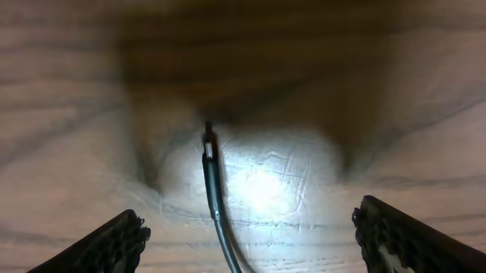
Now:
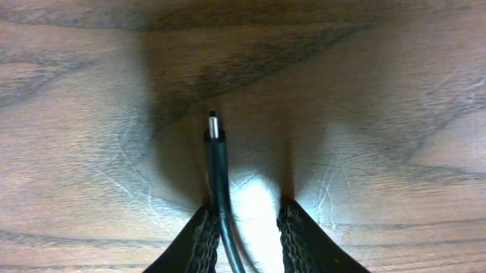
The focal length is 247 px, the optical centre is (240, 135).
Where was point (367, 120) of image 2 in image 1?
[327, 141]
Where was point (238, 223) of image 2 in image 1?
[233, 226]
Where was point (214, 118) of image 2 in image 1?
[209, 144]
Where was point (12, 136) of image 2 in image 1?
[57, 160]
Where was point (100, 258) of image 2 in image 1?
hidden
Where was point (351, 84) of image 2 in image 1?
[312, 115]
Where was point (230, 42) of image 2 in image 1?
[220, 88]
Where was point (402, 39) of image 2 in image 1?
[346, 82]
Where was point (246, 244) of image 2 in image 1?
[240, 244]
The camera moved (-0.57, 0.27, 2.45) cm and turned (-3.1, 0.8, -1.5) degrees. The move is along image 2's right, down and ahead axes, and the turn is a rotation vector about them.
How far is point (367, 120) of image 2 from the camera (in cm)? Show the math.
Match in image 1: (327, 141)
Lens distortion: small
With the camera's turn undone = (327, 141) rotated by (3.1, -0.8, 1.5) degrees = (323, 130)
Shift in x = 323 − 367 = -44 px
Pixels from centre = 323 − 240 = 83 px
Depth = (focal length × move right − pixels from centre × move ahead) / shift = (247 × (-0.57) − 83 × 2.45) / (-44) = (-140.79 − 203.35) / (-44) = -344.14 / (-44) = 7.8 cm
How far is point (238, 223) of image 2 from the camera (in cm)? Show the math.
Match in image 1: (233, 226)
Lens distortion: small
With the camera's turn undone = (233, 226) rotated by (3.1, -0.8, 1.5) degrees = (228, 211)
Shift in y = 211 − 223 = -12 px
Pixels from centre = 211 − 135 = 76 px
Depth = (focal length × move down − pixels from centre × move ahead) / shift = (247 × 0.27 − 76 × 2.45) / (-12) = (66.69 − 186.2) / (-12) = -119.51 / (-12) = 10.0 cm
